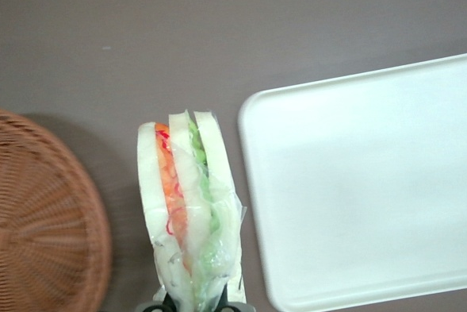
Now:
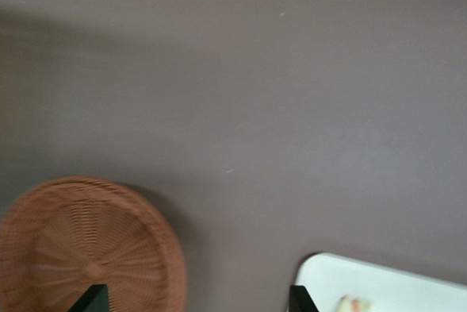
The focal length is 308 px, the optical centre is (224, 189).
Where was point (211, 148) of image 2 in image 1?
[70, 32]
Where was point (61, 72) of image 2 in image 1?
out of view
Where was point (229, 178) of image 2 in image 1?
[107, 59]
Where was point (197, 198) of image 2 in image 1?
[80, 102]
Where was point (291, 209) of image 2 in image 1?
[196, 64]
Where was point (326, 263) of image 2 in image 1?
[267, 111]
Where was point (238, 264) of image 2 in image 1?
hidden
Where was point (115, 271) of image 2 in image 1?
[19, 233]
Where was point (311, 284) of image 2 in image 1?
[261, 145]
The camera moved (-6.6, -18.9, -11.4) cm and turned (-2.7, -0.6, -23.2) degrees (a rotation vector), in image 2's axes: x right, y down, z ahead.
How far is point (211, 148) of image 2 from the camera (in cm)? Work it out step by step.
Match in image 1: (70, 32)
Lens distortion: small
With the camera's turn undone = (70, 32) rotated by (2.7, 0.6, 23.2) degrees = (148, -35)
Parallax in y = -35 - 148 = -183 px
Pixels from centre = -35 - 189 = -224 px
Depth = (focal length × move down - pixels from centre × move ahead) / parallax = (308 × (-18.9) - (-224) × (-11.4)) / (-183) = (-5821.2 - 2553.6) / (-183) = -8374.8 / (-183) = 45.8 cm
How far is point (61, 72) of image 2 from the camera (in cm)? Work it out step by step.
Match in image 1: out of view, so can't triangulate
Depth by eye ≈ 46.1 cm
